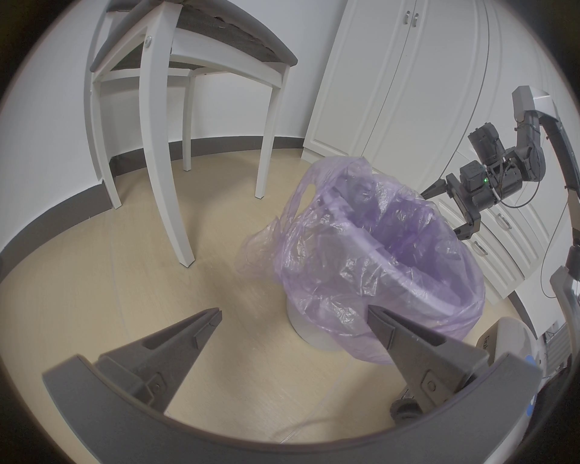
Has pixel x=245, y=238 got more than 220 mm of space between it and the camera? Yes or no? yes
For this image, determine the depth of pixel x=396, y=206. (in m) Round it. 0.23 m
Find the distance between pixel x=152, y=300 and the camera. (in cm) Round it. 22 cm
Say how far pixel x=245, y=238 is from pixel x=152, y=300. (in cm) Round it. 25 cm
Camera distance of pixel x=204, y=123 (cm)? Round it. 62 cm
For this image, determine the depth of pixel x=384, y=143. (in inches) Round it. 25 in
